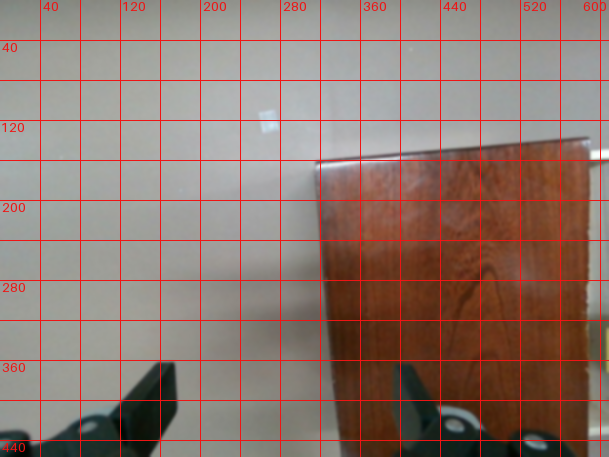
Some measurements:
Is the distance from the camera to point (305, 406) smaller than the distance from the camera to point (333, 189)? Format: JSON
{"estimate": false}

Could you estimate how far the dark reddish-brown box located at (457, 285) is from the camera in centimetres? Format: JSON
{"estimate_cm": 35.8}

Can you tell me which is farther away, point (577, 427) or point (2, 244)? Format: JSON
{"estimate": "point (2, 244)"}

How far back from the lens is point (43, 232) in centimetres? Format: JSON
{"estimate_cm": 56.3}

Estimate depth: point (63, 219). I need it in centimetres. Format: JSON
{"estimate_cm": 56.0}

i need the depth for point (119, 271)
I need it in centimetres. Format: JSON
{"estimate_cm": 57.0}

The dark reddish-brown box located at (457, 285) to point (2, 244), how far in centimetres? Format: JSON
{"estimate_cm": 65.3}

